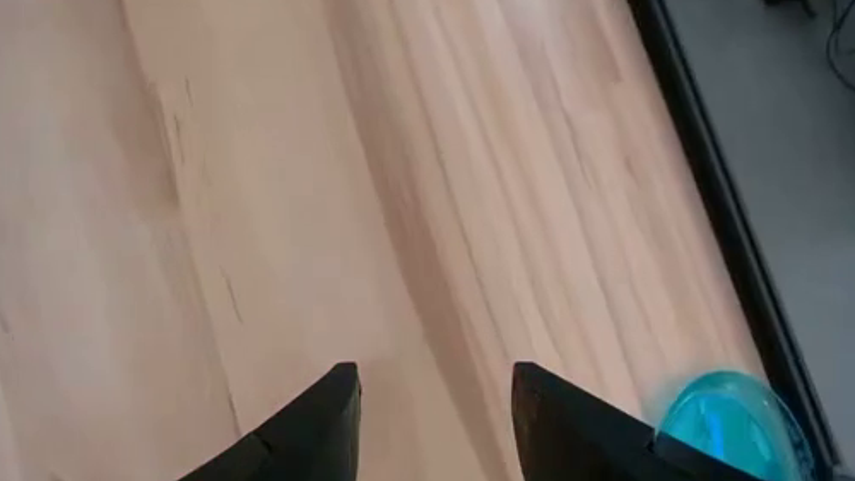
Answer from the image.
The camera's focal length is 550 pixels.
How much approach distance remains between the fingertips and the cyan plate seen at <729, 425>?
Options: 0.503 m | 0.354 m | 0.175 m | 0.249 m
0.249 m
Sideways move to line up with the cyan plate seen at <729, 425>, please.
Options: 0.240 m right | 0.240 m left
0.240 m right
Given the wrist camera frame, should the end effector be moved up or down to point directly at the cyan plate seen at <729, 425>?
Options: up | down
down
